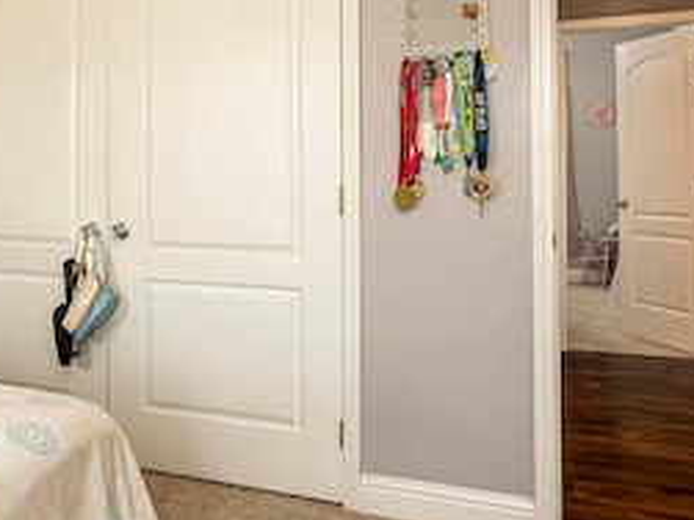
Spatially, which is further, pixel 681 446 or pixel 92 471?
pixel 681 446

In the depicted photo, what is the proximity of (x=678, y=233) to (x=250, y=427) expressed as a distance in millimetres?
3865

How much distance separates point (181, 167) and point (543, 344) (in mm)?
1388

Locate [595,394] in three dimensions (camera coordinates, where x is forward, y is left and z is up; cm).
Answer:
(489, -130, -73)

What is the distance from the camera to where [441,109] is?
9.13 feet

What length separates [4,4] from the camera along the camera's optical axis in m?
3.24

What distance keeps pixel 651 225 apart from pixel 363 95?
3871 millimetres

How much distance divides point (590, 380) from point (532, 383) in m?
2.66

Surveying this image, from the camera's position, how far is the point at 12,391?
1.75m

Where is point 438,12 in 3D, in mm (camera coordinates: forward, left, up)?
(2793, -267, 787)

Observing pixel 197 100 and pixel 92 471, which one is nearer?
pixel 92 471

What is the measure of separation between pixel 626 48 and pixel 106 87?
4.56 meters

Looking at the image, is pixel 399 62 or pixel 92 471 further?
pixel 399 62

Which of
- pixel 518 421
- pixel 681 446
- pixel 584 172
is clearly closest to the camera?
pixel 518 421

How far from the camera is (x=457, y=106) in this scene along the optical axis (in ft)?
9.04

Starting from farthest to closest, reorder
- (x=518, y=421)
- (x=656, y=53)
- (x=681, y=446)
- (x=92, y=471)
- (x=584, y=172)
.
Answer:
(x=584, y=172) > (x=656, y=53) > (x=681, y=446) > (x=518, y=421) > (x=92, y=471)

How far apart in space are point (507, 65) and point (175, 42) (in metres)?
1.17

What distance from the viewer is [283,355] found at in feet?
9.85

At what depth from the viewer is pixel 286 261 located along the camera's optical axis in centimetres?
298

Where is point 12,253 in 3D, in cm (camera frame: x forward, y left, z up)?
(326, 138, 3)

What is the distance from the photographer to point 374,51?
2866mm

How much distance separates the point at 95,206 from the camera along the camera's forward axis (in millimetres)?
3160

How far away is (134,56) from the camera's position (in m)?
3.10
